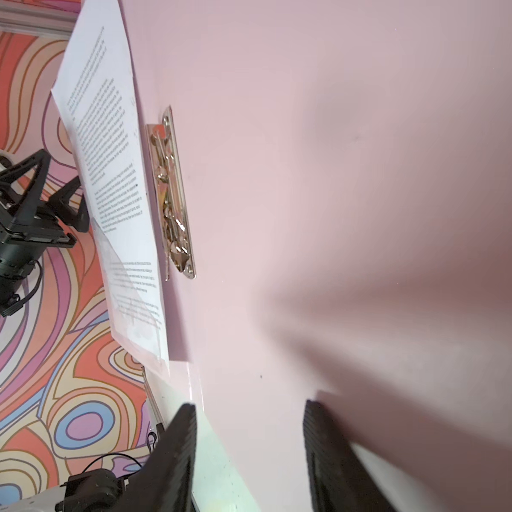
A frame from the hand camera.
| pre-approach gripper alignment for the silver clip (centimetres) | left 4.3 and up 2.9 |
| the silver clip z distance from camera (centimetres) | 17.6 |
